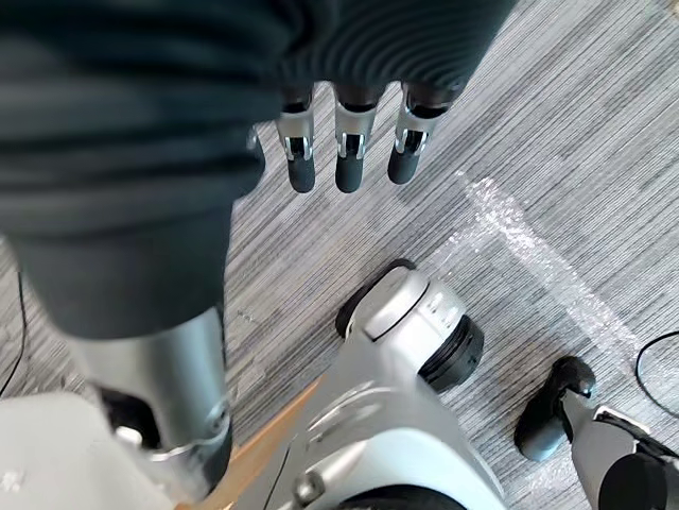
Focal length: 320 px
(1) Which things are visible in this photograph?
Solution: The view shows a dark robotic hand with jointed fingers, grey and black robot parts, black cables, and a grey streaked floor with a strip of clear, shiny material.
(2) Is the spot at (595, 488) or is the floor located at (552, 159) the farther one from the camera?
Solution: the floor located at (552, 159)
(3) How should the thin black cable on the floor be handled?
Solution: Gently, without pulling or snagging it.
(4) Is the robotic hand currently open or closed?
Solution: The hand appears open, with its visible fingers extended.
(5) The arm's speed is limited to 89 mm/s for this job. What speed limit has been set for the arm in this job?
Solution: The arm's speed limit is 89 mm/s.
